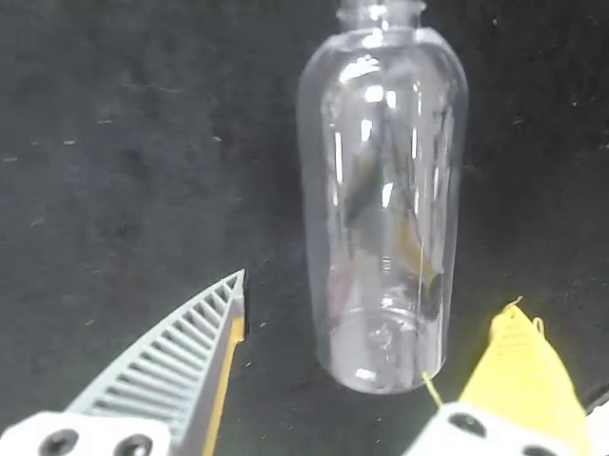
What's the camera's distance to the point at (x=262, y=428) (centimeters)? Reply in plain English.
18.2cm or so.
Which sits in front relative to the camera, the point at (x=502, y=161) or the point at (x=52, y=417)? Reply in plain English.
The point at (x=52, y=417), by the look of it.
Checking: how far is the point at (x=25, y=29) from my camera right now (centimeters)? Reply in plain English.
Close to 12.1cm.
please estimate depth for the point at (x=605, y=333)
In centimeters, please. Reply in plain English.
Around 16.1cm.
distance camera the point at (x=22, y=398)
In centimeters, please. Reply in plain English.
Depth: 17.8cm.
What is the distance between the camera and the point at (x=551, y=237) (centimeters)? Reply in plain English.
Somewhere near 14.5cm.
